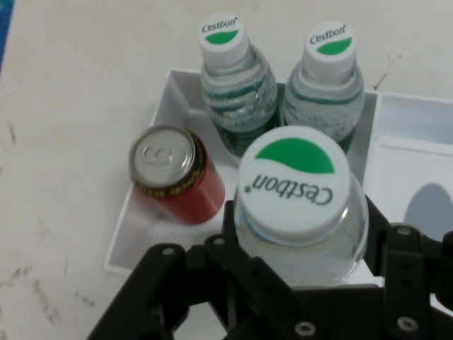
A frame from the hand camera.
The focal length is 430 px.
Query: Knock the bottle located at <324, 93> into the green-and-white cap located at <222, 35>: which way does the green-and-white cap located at <222, 35> go on camera, right or left?
Result: left
Query: To switch this shot from landscape to portrait, suppose you rotate it a quarter turn to the right, clockwise. Would the bottle located at <324, 93> then sit above or below the green-and-white cap located at <222, 35>?
Result: below
Query: If you read the image row by row starting at the top edge, which of the bottle located at <324, 93> or the green-and-white cap located at <222, 35> comes up first?
Result: the green-and-white cap
